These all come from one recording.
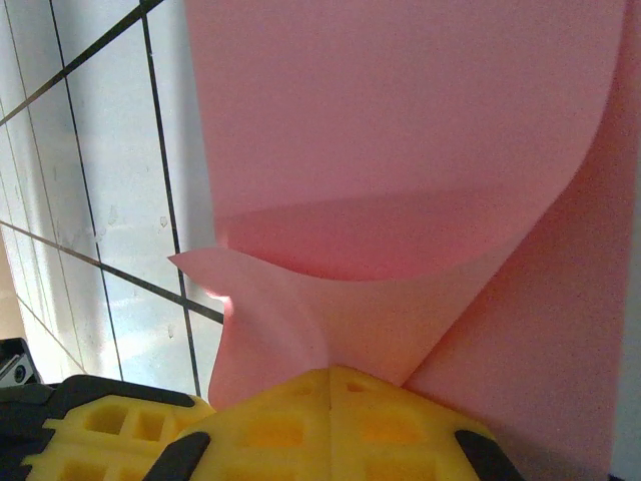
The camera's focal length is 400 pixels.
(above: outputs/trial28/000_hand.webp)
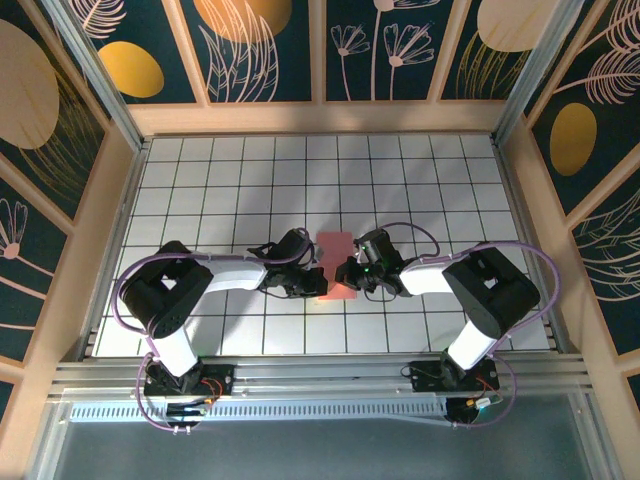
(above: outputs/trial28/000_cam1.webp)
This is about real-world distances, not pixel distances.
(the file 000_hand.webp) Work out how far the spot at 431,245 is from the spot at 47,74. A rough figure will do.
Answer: 25 cm
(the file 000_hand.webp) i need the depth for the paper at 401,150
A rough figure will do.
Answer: 7 cm
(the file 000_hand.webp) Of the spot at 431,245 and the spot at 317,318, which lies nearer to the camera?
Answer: The spot at 431,245
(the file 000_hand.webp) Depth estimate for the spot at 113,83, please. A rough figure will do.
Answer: 16 cm
